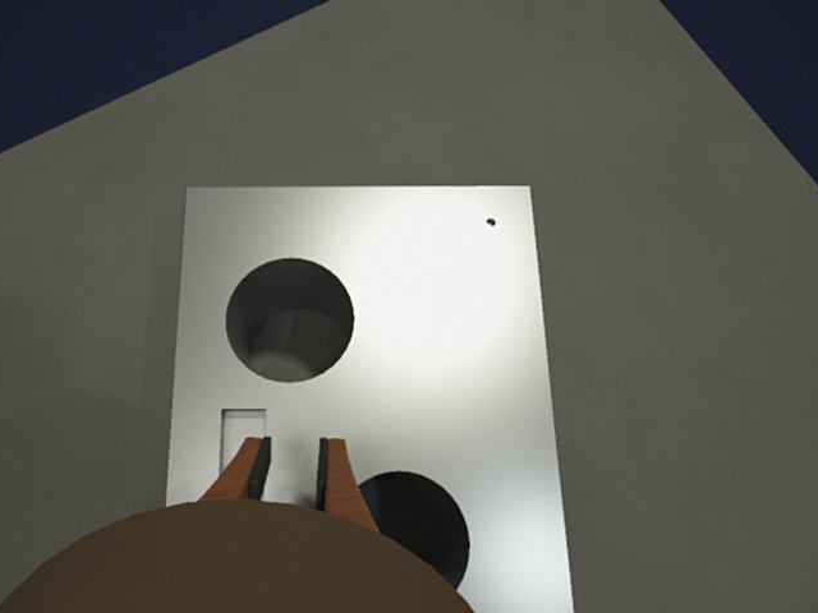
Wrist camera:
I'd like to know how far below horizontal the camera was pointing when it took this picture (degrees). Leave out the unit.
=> 73
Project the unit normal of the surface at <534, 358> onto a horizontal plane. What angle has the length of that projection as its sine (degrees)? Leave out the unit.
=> 0
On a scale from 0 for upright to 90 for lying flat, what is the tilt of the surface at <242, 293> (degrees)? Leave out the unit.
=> 0
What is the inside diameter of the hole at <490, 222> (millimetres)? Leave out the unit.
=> 4
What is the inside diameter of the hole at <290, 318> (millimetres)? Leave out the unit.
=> 46
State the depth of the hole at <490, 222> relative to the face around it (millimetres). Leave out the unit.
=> 4
